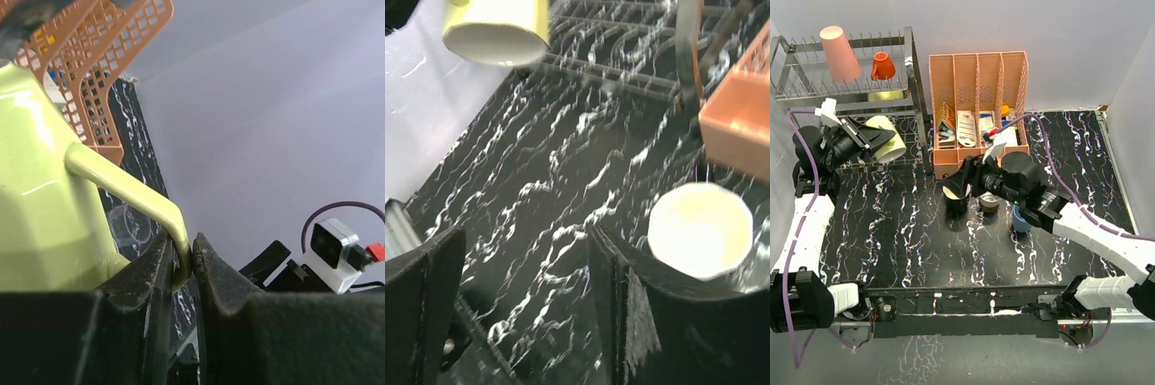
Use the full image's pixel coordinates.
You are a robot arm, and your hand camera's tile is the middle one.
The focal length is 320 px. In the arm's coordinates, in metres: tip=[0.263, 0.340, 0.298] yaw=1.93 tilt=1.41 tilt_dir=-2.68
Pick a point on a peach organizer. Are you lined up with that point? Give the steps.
Peach organizer: at (760, 120)
Spot straight below the gripper: (659, 310)
Gap right in the picture: about 0.158 m
Gap up in the picture: about 0.195 m
Picture right, in the arm's axes = (cos(yaw), sin(yaw)) = (cos(1.93), sin(1.93)) = (-0.352, 0.936)
Picture up, in the arm's axes = (-sin(yaw), cos(yaw)) = (-0.936, -0.352)
Move = gap right * picture right + gap up * picture up = 0.158 * (-0.352, 0.936) + 0.195 * (-0.936, -0.352) = (-0.238, 0.079) m
Goal = tip + move = (0.263, 0.340) + (-0.238, 0.079) = (0.025, 0.419) m
Distance to move = sqrt((-0.238)^2 + 0.079^2) = 0.251 m
Lined up (within 0.02 m)? 0.251 >= 0.02, so no
